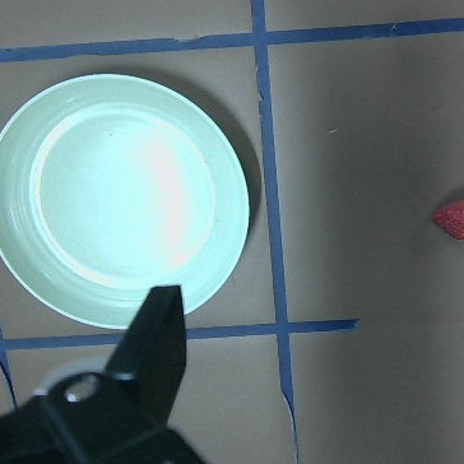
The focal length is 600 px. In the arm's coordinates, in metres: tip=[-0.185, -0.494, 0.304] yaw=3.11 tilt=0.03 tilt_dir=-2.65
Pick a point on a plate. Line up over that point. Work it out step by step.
Plate: at (117, 195)
Where the gripper would land: (334, 129)
Offset right in the picture ≈ -0.169 m
Offset up in the picture ≈ -0.048 m
Picture right, in the arm's axes = (cos(yaw), sin(yaw)) = (cos(3.11), sin(3.11)) = (-1.000, 0.032)
Picture up, in the arm's axes = (-sin(yaw), cos(yaw)) = (-0.032, -1.000)
Move = offset right × picture right + offset up × picture up = -0.169 × (-1.000, 0.032) + (-0.048) × (-0.032, -1.000) = (0.171, 0.043) m
New position = tip + move = (-0.185, -0.494) + (0.171, 0.043) = (-0.014, -0.451) m
Length of the move = √(0.171² + 0.043²) = 0.176 m
Lined up before moving (within 0.02 m)? 0.176 ≥ 0.02, so no
